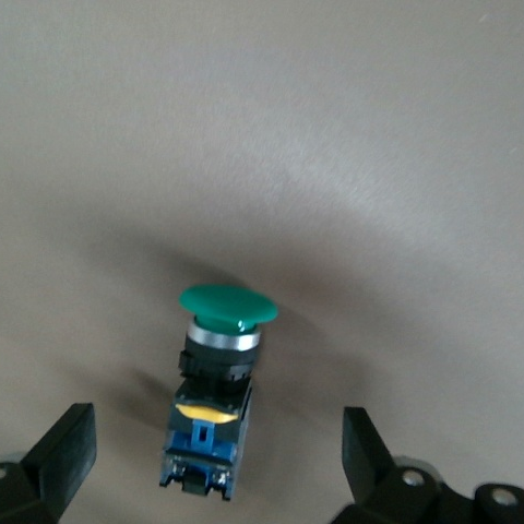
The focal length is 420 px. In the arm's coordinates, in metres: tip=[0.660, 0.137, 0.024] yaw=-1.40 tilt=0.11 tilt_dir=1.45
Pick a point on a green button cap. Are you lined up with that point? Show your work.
Green button cap: pixel (229, 310)
Going straight down, the gripper lands at: (222, 417)
Error right in the picture ~ 0.003 m
Error up in the picture ~ 0.042 m
Picture right, in the arm's axes = (cos(yaw), sin(yaw)) = (cos(-1.40), sin(-1.40)) = (0.170, -0.985)
Picture up, in the arm's axes = (-sin(yaw), cos(yaw)) = (0.985, 0.170)
Move = error right * picture right + error up * picture up = 0.003 * (0.170, -0.985) + 0.042 * (0.985, 0.170) = (0.042, 0.004) m
Target = tip + move = (0.660, 0.137) + (0.042, 0.004) = (0.702, 0.141) m
Distance to move = sqrt(0.042**2 + 0.004**2) = 0.042 m
Lined up (within 0.02 m)? 0.042 >= 0.02, so no
